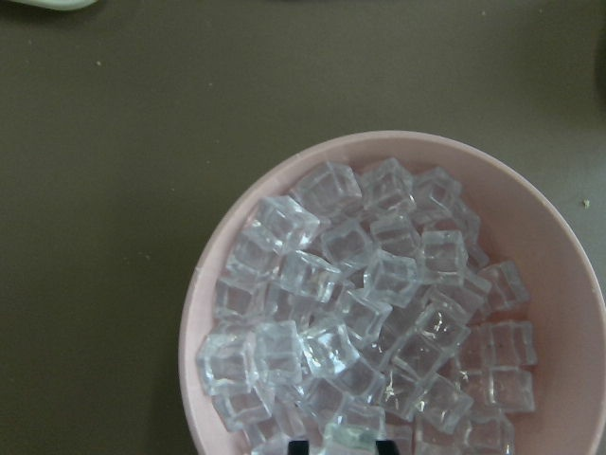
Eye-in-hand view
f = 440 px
Give your best guess for how wide the ice @ (329, 351) is. Report lengths in m. 0.025
